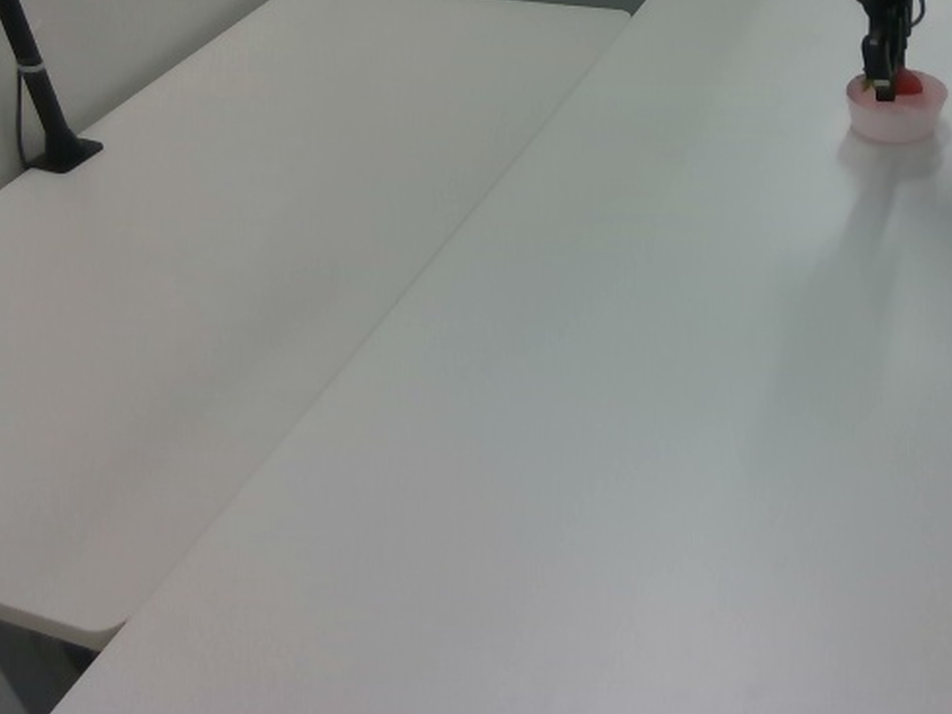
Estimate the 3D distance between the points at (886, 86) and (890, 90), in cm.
1.0
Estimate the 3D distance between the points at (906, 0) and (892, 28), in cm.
3.7
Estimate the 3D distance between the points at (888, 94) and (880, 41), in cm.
8.9
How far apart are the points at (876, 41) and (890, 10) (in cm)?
4.1
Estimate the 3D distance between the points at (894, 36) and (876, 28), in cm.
3.1
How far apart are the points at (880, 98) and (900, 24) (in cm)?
9.3
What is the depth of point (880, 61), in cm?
132.4
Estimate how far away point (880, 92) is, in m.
1.381
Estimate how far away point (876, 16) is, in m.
1.317
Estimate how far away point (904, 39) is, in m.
1.390
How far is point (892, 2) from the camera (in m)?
1.303
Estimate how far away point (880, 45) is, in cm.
130.8
